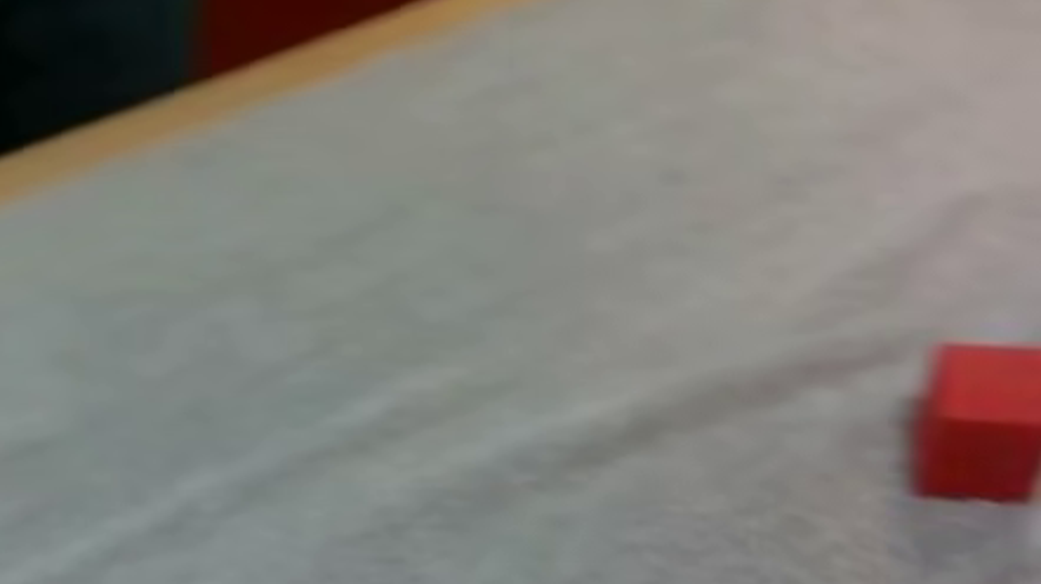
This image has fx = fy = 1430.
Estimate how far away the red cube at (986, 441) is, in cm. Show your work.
Real size: about 5.1 cm
Endpoints: (984, 497), (991, 347)
Size in pixels = sqrt((991 - 984)^2 + (497 - 347)^2) = 150 px
Depth = focal length * real size / size in pixels = 1430 * 5.1 / 150 = 48.6 cm
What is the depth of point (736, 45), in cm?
72.2
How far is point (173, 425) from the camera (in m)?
0.57
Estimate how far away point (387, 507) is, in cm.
52.2
